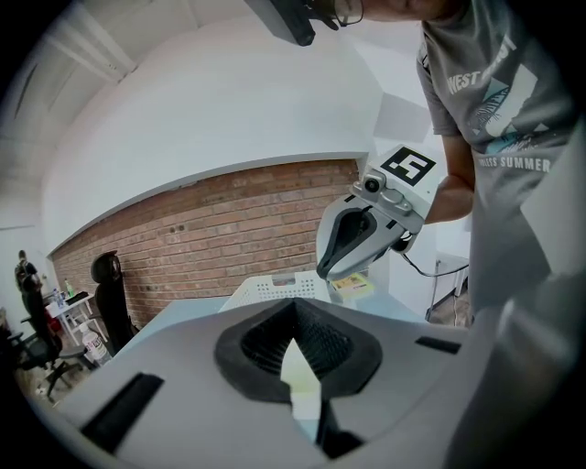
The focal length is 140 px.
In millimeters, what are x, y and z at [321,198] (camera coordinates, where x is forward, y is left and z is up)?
(733, -159, 186)

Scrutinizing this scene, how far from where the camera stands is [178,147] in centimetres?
49.0

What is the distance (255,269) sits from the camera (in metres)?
0.74

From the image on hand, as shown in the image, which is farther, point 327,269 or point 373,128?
point 373,128

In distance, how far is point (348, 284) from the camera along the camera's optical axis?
0.63 metres

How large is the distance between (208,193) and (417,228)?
84.0cm

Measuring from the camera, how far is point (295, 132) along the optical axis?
54.1 cm

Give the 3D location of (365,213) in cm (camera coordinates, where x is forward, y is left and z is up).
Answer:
(16.1, -9.2, 2.3)

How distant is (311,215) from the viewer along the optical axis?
73.9cm

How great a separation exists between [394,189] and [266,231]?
0.64 m

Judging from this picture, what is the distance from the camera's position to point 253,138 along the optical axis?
527 mm

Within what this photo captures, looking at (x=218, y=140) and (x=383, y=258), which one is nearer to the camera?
(x=218, y=140)

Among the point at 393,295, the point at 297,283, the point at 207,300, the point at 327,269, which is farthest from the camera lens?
the point at 207,300

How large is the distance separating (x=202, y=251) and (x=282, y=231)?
474 millimetres

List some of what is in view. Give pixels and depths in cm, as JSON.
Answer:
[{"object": "brick wall", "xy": [211, 238], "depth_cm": 70.2}, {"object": "basket", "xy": [275, 289], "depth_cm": 45.0}]

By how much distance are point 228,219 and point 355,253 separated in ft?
2.31

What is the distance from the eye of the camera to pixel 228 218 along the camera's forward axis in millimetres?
699

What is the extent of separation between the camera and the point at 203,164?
0.52 metres
